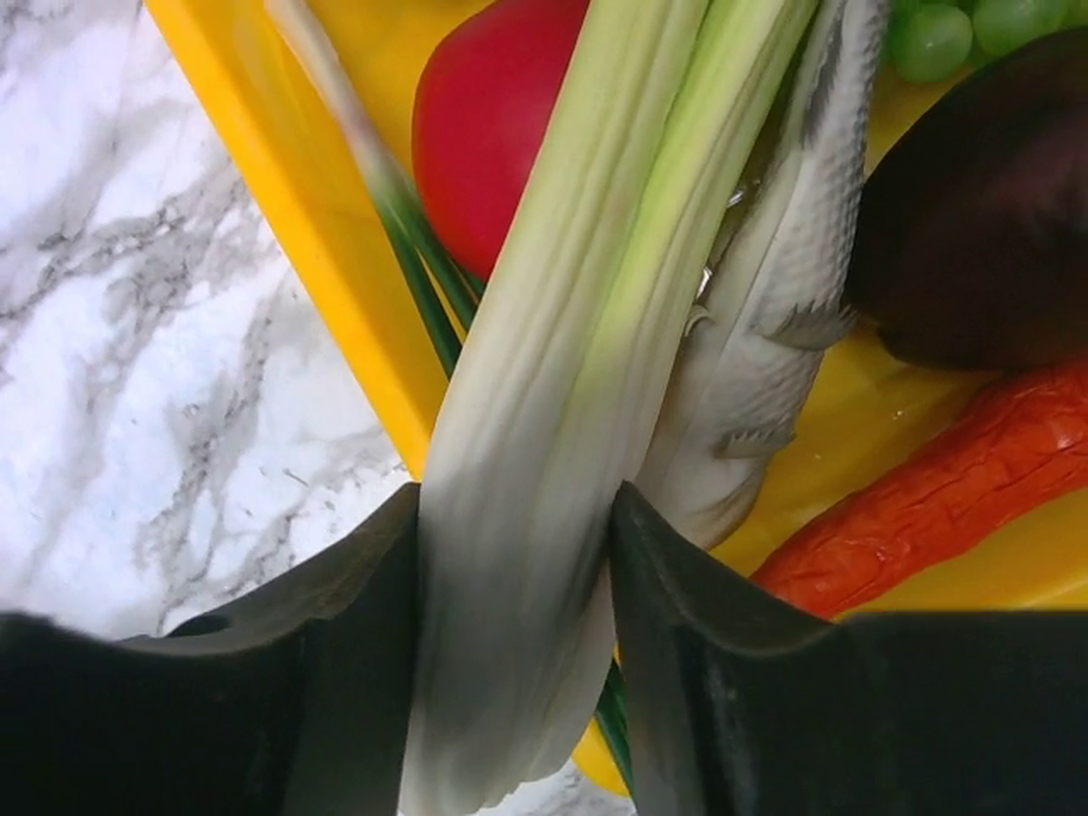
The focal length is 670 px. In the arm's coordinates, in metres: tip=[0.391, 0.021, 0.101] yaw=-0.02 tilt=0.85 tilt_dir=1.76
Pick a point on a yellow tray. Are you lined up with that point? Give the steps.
Yellow tray: at (874, 407)
Where the gripper would land if lowered vertically: (521, 499)
Error right in the picture ~ 0.091 m
Error up in the picture ~ 0.017 m
Picture right, in the arm's axes = (cos(yaw), sin(yaw)) = (cos(-0.02), sin(-0.02)) = (1.000, -0.020)
Picture up, in the arm's axes = (-sin(yaw), cos(yaw)) = (0.020, 1.000)
Move = error right * picture right + error up * picture up = 0.091 * (1.000, -0.020) + 0.017 * (0.020, 1.000) = (0.091, 0.015) m
Goal = tip + move = (0.391, 0.021) + (0.091, 0.015) = (0.482, 0.036) m
Length of the move = sqrt(0.091**2 + 0.015**2) = 0.092 m
Lined up (within 0.02 m)? 0.092 >= 0.02, so no
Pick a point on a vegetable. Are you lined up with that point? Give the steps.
Vegetable: at (1014, 454)
Where the gripper would land if lowered vertically: (521, 499)
Error right in the picture ~ 0.112 m
Error up in the picture ~ 0.007 m
Picture right, in the arm's axes = (cos(yaw), sin(yaw)) = (cos(-0.02), sin(-0.02)) = (1.000, -0.020)
Picture up, in the arm's axes = (-sin(yaw), cos(yaw)) = (0.020, 1.000)
Move = error right * picture right + error up * picture up = 0.112 * (1.000, -0.020) + 0.007 * (0.020, 1.000) = (0.112, 0.005) m
Goal = tip + move = (0.391, 0.021) + (0.112, 0.005) = (0.503, 0.026) m
Length of the move = sqrt(0.112**2 + 0.005**2) = 0.112 m
Lined up (within 0.02 m)? 0.112 >= 0.02, so no
